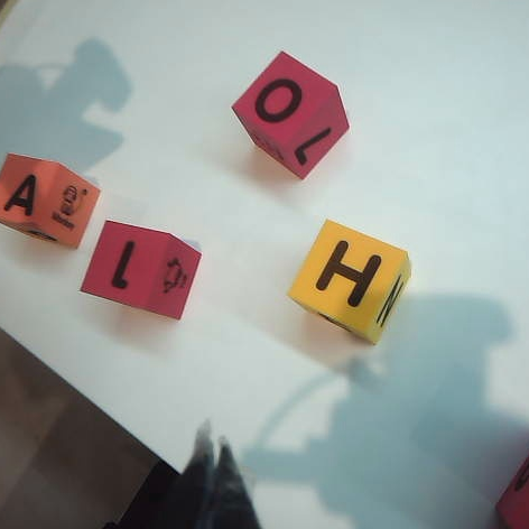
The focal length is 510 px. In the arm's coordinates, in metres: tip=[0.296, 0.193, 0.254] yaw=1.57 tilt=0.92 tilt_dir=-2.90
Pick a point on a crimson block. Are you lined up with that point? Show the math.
Crimson block: at (142, 268)
Spot straight below the gripper: (368, 445)
Gap right in the image ≈ -0.128 m
Gap up in the image ≈ 0.102 m
Image right, in the arm's axes = (cos(yaw), sin(yaw)) = (cos(1.57), sin(1.57)) = (0.001, 1.000)
Image up, in the arm's axes = (-sin(yaw), cos(yaw)) = (-1.000, 0.001)
Move = gap right · image right + gap up · image up = -0.128 · (0.001, 1.000) + 0.102 · (-1.000, 0.001) = (-0.102, -0.128) m
Target = tip + move = (0.296, 0.193) + (-0.102, -0.128) = (0.194, 0.065) m
Distance to move = √((-0.102)² + (-0.128)²) = 0.164 m
Lined up (within 0.02 m)? 0.164 ≥ 0.02, so no
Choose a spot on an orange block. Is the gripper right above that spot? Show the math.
Orange block: at (38, 197)
Spot straight below the gripper: (368, 445)
Gap right in the image ≈ -0.217 m
Gap up in the image ≈ 0.161 m
Image right, in the arm's axes = (cos(yaw), sin(yaw)) = (cos(1.57), sin(1.57)) = (0.001, 1.000)
Image up, in the arm's axes = (-sin(yaw), cos(yaw)) = (-1.000, 0.001)
Move = gap right · image right + gap up · image up = -0.217 · (0.001, 1.000) + 0.161 · (-1.000, 0.001) = (-0.161, -0.217) m
Target = tip + move = (0.296, 0.193) + (-0.161, -0.217) = (0.135, -0.024) m
Distance to move = √((-0.161)² + (-0.217)²) = 0.270 m
Lined up (within 0.02 m)? 0.270 ≥ 0.02, so no
